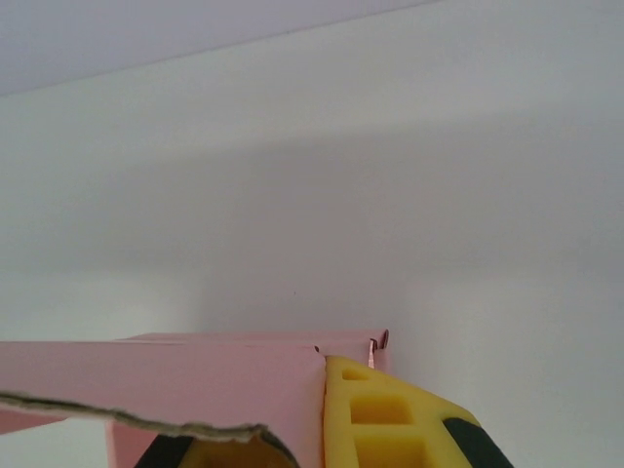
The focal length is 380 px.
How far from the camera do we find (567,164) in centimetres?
25.9

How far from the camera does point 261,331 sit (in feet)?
0.86

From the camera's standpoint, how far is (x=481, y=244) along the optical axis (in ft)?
0.82

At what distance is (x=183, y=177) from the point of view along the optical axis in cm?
34.5

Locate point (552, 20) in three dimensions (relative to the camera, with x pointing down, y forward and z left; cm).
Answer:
(-17.7, 31.3, -19.8)

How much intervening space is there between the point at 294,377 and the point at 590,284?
0.727 ft

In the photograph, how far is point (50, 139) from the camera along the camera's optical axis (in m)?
0.42

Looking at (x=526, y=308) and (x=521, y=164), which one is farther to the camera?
(x=521, y=164)

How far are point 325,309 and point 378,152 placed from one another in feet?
0.43

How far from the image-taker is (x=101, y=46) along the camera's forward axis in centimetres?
41.3

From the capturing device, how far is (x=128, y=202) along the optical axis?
0.35 metres

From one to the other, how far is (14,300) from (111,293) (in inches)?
4.07

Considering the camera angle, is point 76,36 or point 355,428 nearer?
point 355,428

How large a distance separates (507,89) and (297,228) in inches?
7.78

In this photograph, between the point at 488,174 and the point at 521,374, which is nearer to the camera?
the point at 521,374

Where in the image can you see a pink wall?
(195, 385)

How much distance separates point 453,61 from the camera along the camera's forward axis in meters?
0.32

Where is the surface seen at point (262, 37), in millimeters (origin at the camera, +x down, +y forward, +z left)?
(-206, 398, 54)
